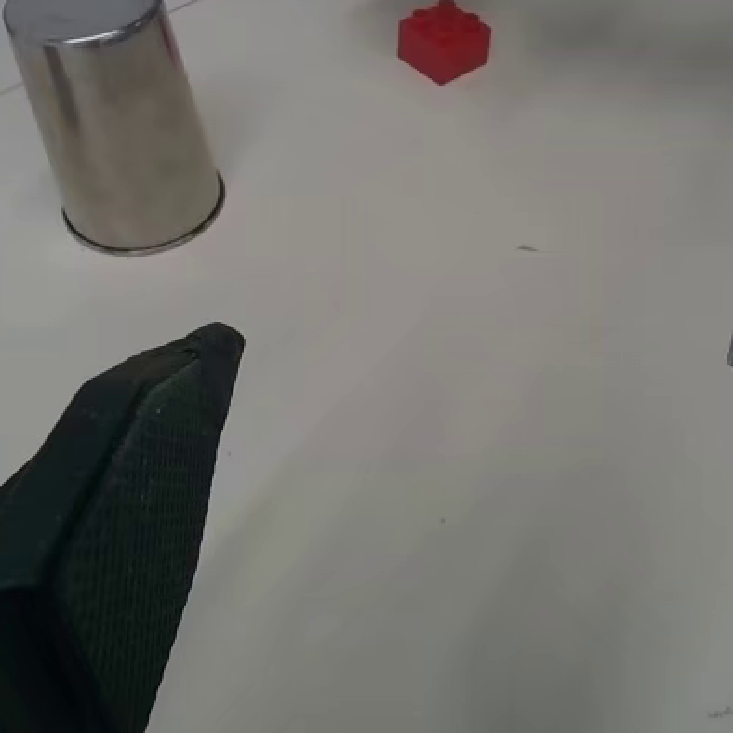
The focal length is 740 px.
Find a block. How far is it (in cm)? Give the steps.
Position in the image: (443, 41)
Edges: (403, 61), (483, 21)
Size in pixels = √((483 − 403)² + (61 − 21)²) = 89 px
Physical size ≈ 4.2 cm
Depth = focal length × physical size ÷ size in pixels = 740 × 4.2 ÷ 89 = 34.9 cm
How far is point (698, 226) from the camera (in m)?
0.29
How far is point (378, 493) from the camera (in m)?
0.21
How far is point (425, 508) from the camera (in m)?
0.21
